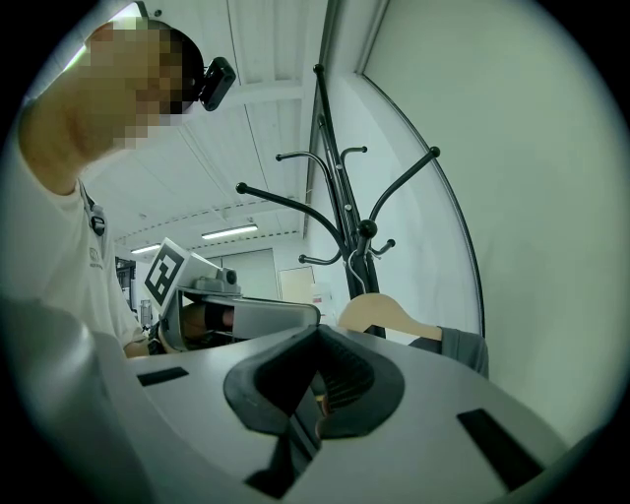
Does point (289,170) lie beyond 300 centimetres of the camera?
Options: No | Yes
No
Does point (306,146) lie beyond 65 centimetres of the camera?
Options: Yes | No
Yes
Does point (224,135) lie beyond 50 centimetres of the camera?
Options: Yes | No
Yes
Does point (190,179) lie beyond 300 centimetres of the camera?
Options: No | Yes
No
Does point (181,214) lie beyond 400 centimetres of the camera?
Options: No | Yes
No
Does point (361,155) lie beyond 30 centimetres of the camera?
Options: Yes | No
Yes
